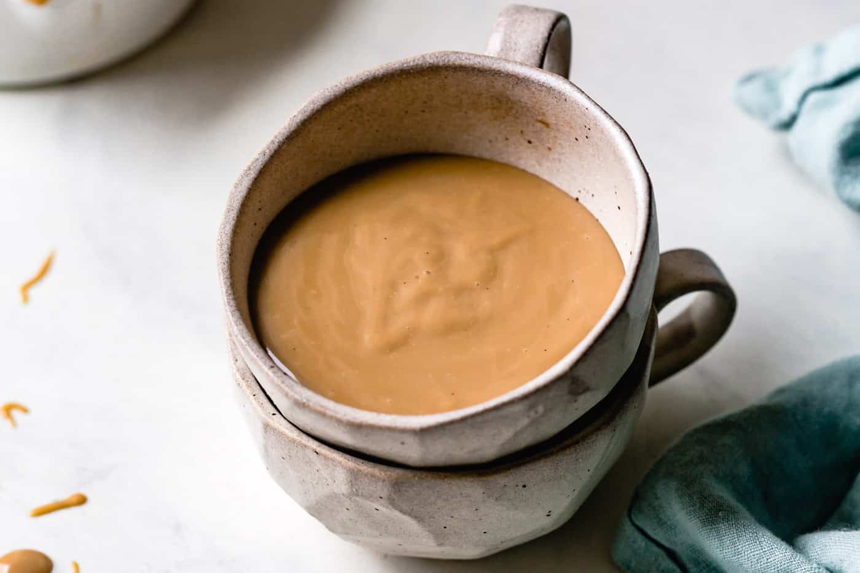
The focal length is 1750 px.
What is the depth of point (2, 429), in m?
0.461
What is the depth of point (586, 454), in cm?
38.8
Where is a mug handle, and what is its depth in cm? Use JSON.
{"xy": [695, 315], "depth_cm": 44.2}
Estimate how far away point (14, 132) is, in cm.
53.0
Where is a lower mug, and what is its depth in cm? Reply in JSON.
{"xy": [449, 491], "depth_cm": 37.9}
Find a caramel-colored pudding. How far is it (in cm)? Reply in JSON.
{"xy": [429, 282], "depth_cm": 41.0}
